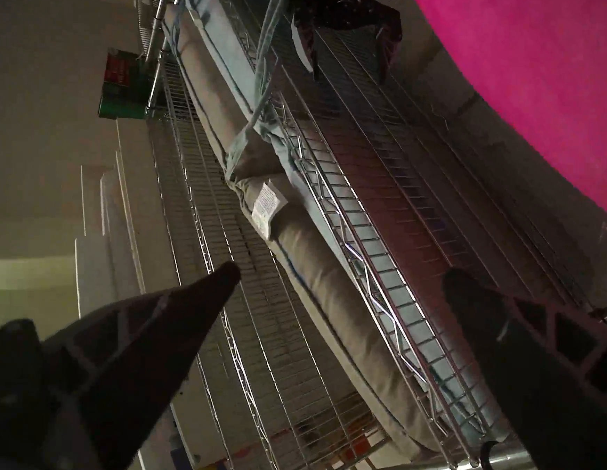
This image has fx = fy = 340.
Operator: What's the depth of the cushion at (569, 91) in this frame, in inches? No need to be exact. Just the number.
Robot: 5
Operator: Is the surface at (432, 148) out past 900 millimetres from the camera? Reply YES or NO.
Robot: NO
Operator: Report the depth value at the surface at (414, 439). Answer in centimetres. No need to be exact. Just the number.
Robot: 40
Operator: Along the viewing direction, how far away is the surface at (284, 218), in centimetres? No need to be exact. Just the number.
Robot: 51
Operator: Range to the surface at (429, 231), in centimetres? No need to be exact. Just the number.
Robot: 44
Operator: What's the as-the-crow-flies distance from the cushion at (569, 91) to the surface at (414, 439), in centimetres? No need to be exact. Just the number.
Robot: 41
